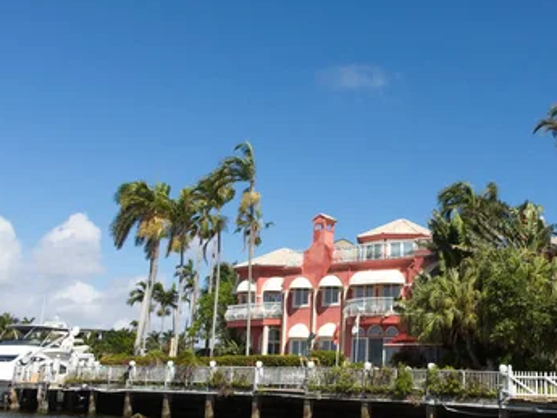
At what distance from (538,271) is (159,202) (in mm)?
27967

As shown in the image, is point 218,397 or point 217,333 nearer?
point 218,397

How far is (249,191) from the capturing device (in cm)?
4275

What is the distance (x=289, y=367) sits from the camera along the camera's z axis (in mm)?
32186

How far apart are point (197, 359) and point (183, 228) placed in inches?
566

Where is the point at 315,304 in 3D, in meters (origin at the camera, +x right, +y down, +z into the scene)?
(2.21, 5.64, 42.60)

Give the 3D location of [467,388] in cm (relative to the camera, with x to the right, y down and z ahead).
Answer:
(677, 645, 2527)

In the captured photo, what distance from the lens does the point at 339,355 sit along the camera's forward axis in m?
34.5

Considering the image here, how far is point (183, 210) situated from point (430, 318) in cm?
2368

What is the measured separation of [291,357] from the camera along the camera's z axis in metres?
35.6

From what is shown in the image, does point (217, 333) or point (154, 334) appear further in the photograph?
point (154, 334)

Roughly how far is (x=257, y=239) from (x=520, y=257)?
2051cm

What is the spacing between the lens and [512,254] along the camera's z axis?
31740 mm

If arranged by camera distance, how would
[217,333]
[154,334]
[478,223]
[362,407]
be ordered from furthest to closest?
[154,334]
[217,333]
[478,223]
[362,407]

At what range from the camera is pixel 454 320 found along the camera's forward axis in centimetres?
3189

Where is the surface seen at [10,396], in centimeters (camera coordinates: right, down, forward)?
(-1451, 1024, 4117)

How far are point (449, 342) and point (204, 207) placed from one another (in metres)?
22.0

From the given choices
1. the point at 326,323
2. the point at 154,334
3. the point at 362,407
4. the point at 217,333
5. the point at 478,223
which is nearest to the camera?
the point at 362,407

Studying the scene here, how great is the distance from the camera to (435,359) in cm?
3679

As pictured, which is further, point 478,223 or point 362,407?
point 478,223

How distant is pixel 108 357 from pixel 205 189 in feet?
40.2

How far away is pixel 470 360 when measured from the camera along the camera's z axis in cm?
3344

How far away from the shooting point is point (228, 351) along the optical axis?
4532cm
